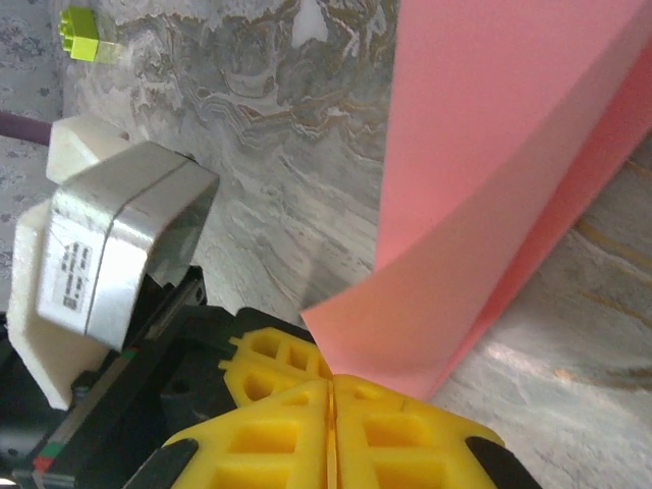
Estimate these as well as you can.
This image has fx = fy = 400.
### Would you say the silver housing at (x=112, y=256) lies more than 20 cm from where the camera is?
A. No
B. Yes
A.

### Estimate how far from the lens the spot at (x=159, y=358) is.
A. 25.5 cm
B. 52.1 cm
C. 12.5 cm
C.

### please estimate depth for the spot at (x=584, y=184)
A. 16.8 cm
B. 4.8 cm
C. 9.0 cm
C.

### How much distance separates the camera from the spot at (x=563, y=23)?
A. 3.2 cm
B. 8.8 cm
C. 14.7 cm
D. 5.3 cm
B.

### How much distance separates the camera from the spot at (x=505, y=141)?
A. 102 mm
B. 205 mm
A.

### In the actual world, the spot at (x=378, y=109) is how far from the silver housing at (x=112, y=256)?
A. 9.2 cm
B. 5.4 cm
A.

